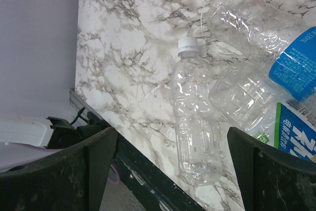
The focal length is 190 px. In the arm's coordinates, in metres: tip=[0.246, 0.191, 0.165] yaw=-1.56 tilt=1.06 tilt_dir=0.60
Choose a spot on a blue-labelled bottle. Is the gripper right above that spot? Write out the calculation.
Blue-labelled bottle: pixel (308, 57)
Going straight down, the gripper lands at: (230, 118)
Offset right in the picture ≈ 0.074 m
Offset up in the picture ≈ 0.058 m
Picture right, in the arm's axes = (cos(yaw), sin(yaw)) = (cos(-1.56), sin(-1.56)) = (0.011, -1.000)
Picture up, in the arm's axes = (-sin(yaw), cos(yaw)) = (1.000, 0.011)
Move = offset right × picture right + offset up × picture up = 0.074 × (0.011, -1.000) + 0.058 × (1.000, 0.011) = (0.059, -0.073) m
Target = tip + move = (0.246, 0.191) + (0.059, -0.073) = (0.305, 0.118) m
Length of the move = √(0.059² + (-0.073)²) = 0.094 m
Lined up (within 0.02 m)? 0.094 ≥ 0.02, so no
